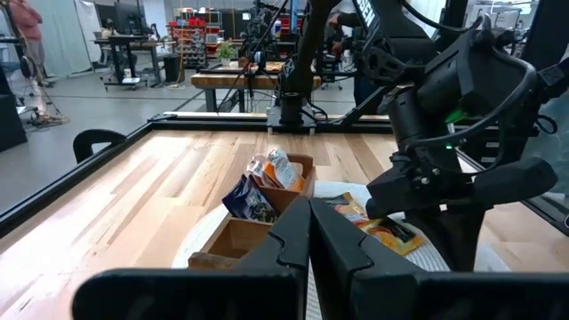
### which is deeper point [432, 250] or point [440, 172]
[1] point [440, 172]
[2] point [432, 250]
2

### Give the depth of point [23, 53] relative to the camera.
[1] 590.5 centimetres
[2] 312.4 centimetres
2

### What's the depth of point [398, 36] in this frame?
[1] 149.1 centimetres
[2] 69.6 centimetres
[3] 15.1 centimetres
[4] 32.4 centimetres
4

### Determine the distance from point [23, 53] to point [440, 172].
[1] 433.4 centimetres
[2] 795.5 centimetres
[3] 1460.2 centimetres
1

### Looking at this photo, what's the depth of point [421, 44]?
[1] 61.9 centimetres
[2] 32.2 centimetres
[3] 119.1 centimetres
2

